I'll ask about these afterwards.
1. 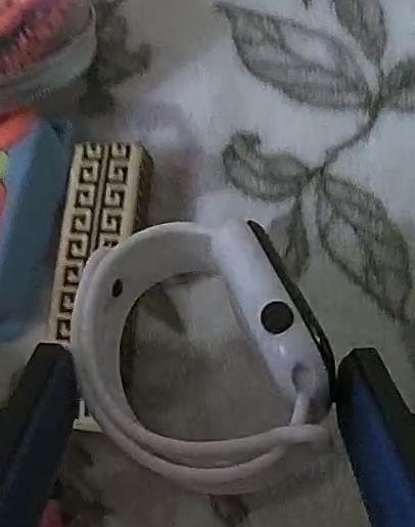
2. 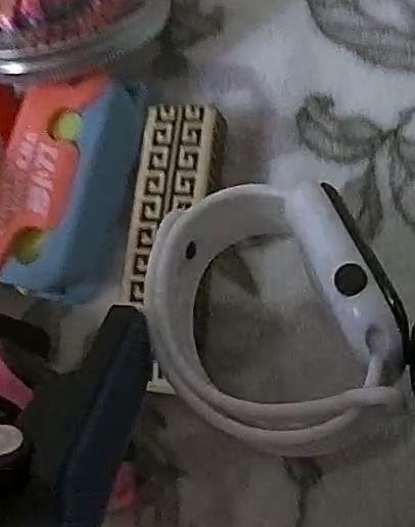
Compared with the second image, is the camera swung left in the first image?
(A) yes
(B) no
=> (B)
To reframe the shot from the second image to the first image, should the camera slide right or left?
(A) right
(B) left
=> (A)
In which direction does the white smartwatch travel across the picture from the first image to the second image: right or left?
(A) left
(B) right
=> (B)
